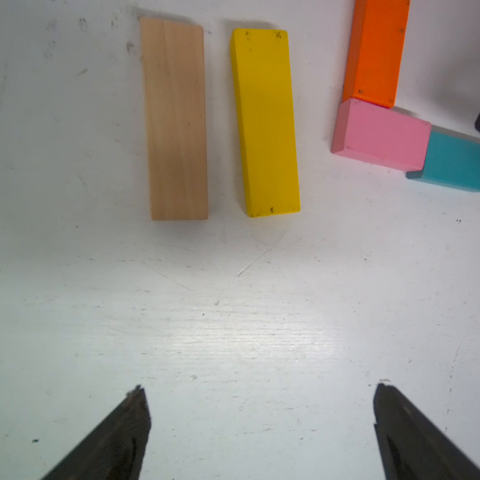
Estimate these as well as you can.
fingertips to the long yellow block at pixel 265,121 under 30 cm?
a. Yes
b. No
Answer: a.
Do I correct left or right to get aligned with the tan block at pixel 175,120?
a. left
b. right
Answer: a.
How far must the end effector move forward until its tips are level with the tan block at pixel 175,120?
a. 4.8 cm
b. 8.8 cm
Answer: b.
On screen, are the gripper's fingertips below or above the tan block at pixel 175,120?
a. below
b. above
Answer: a.
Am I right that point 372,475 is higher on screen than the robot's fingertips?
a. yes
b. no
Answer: b.
